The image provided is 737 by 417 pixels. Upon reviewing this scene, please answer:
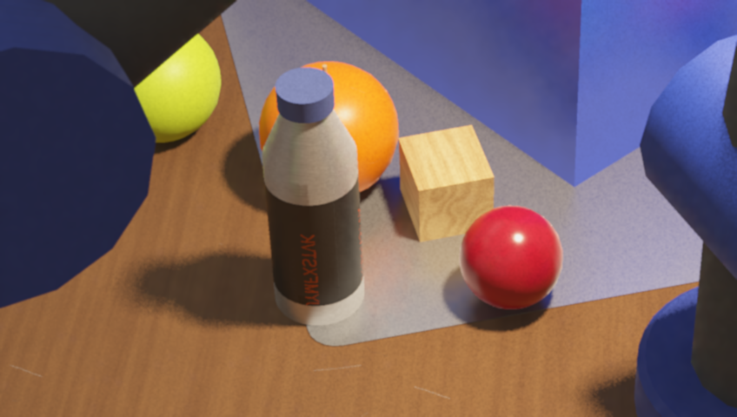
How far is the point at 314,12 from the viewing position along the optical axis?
1354mm

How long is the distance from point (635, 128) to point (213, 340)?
0.29 m

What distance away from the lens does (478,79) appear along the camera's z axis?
1.24m

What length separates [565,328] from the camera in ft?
3.71

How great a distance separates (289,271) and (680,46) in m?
0.28

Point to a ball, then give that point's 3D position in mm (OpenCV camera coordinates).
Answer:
(511, 257), at (76, 26, 1104)

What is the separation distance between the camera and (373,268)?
117.1 centimetres

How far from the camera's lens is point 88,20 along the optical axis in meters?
0.64

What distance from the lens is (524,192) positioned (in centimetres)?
121.5

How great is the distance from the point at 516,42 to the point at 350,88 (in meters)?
0.10

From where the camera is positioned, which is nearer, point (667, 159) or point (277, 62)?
point (667, 159)

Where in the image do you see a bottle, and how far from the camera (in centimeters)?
(313, 202), 107.8 centimeters

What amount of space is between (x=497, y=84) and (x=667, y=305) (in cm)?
20.2

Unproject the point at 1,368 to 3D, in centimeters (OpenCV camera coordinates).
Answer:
(-20.0, 8.7, 112.4)

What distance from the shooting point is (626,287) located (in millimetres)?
1152

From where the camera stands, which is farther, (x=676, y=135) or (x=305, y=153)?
(x=305, y=153)

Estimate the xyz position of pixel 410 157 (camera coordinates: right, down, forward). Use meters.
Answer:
(0.024, -0.029, 1.181)

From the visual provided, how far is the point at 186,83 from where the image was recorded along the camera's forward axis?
122.0cm

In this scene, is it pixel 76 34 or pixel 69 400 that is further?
pixel 69 400
